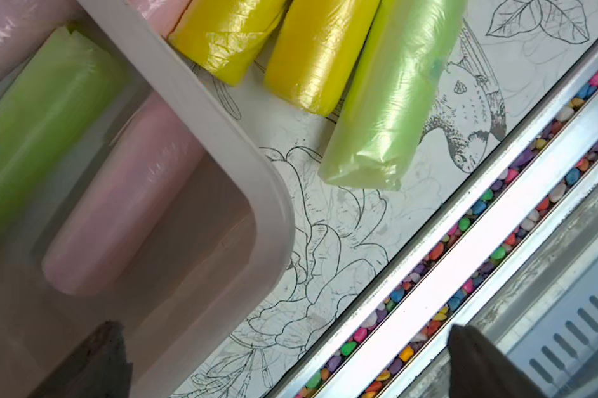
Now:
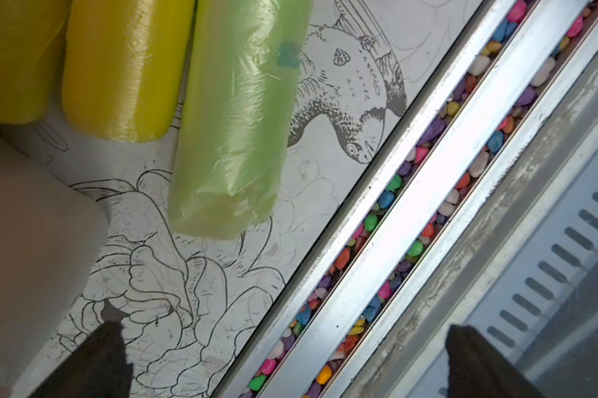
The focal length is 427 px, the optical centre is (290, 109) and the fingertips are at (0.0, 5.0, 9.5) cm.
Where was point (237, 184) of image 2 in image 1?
[387, 154]
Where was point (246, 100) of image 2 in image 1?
[405, 94]
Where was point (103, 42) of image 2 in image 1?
[307, 34]
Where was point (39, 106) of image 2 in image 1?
[242, 76]
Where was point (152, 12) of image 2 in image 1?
[345, 21]
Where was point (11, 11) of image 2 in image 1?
[247, 5]
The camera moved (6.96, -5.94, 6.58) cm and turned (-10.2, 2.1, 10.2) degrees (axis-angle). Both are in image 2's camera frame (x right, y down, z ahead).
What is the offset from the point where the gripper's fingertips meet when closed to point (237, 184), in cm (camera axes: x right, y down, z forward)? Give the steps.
Same point in image 1: (387, 154)
Lens distortion: small
Corrected for the turn = (387, 154) rotated by (10.2, -2.1, -10.2) degrees = (370, 62)
Parallax in x = 370 - 237 = 133 px
Pixels from centre = 370 - 290 = 80 px
Depth = (focal length × move right - pixels from centre × move ahead) / parallax = (427 × 6.96 - 80 × 6.58) / 133 = (2971.92 - 526.4) / 133 = 2445.52 / 133 = 18.4 cm
Right of the camera ≈ -2.2 cm
Down from the camera ≈ 3.0 cm
Offset = (right, down, depth) - fingertips = (-2.2, 3.0, 18.4) - (0.0, 5.0, 9.5) = (-2.2, -2.0, 8.9) cm
Between the fingers? no
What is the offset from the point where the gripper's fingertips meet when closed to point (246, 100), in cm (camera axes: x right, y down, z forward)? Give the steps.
Same point in image 1: (405, 94)
Lens distortion: small
Corrected for the turn = (405, 94) rotated by (10.2, -2.1, -10.2) degrees = (380, -2)
Parallax in x = 380 - 246 = 134 px
Pixels from centre = 380 - 290 = 90 px
Depth = (focal length × move right - pixels from centre × move ahead) / parallax = (427 × 6.96 - 90 × 6.58) / 134 = (2971.92 - 592.2) / 134 = 2379.72 / 134 = 17.8 cm
Right of the camera = (x - centre x) × depth / focal length = (246 - 290) × 17.8 / 427 = -1.8 cm
Down from the camera = (y - centre y) × depth / focal length = (100 - 109) × 17.8 / 427 = -0.4 cm
Offset = (right, down, depth) - fingertips = (-1.8, -0.4, 17.8) - (0.0, 5.0, 9.5) = (-1.8, -5.4, 8.3) cm
Between the fingers? no
